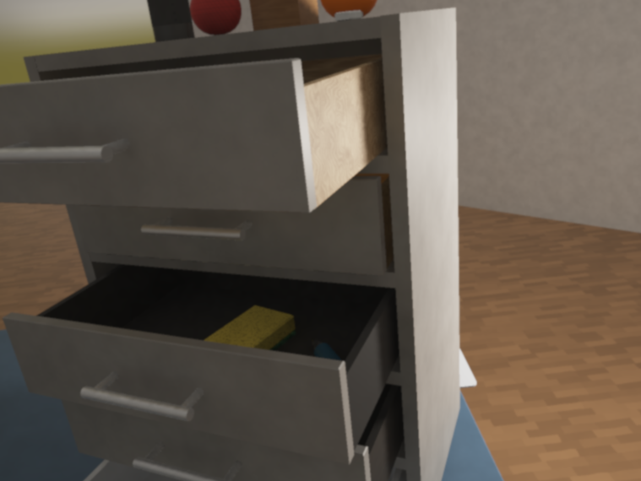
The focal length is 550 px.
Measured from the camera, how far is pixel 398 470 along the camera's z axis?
2.109 ft

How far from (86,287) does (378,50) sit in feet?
1.552

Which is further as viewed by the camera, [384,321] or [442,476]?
[442,476]

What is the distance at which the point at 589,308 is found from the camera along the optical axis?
240.6cm

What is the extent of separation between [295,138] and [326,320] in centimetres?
37.8

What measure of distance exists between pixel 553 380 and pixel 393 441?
5.250 ft

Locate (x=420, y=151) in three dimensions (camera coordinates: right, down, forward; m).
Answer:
(0.097, -0.086, 0.529)

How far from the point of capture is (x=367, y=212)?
1.640ft

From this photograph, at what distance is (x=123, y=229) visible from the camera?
62.5 cm

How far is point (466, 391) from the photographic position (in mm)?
1970

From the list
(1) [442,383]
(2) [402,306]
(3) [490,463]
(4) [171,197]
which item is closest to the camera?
(4) [171,197]

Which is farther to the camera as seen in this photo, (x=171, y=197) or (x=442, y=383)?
(x=442, y=383)

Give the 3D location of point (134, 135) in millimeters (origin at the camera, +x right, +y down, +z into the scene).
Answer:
(-131, -74, 384)

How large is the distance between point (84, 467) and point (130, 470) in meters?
0.145

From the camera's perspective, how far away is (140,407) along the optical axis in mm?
476

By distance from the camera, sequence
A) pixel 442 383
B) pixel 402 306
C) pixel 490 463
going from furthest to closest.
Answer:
pixel 490 463, pixel 442 383, pixel 402 306

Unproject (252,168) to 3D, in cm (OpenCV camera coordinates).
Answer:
(-4.5, -4.7, 35.8)

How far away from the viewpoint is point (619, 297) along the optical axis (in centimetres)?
246.7

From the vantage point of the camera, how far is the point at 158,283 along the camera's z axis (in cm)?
77.6

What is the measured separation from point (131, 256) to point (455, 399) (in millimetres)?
515

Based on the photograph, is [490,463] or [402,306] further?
[490,463]

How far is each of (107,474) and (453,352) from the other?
0.491 meters

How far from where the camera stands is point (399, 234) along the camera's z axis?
50.9cm
